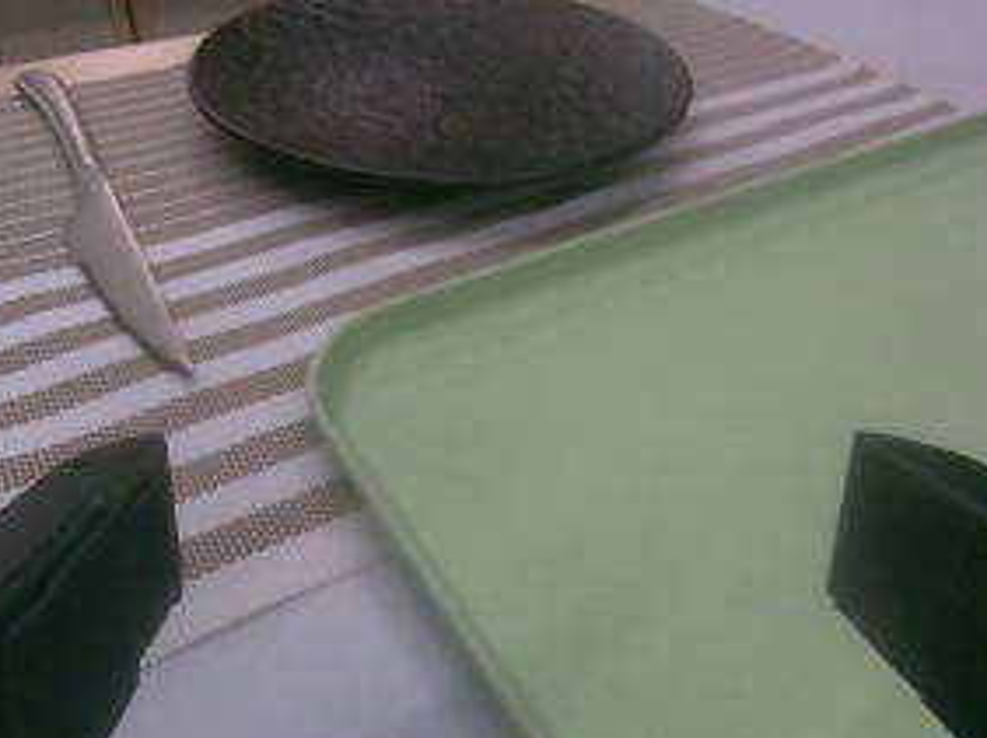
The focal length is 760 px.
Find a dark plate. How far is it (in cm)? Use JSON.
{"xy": [407, 92], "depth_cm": 32.5}
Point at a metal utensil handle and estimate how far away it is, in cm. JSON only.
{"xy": [40, 85], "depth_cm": 33.5}
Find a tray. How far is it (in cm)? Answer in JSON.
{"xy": [593, 410], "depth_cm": 20.6}
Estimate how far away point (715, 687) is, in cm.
15.5
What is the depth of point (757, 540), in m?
0.180
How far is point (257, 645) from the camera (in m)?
0.159
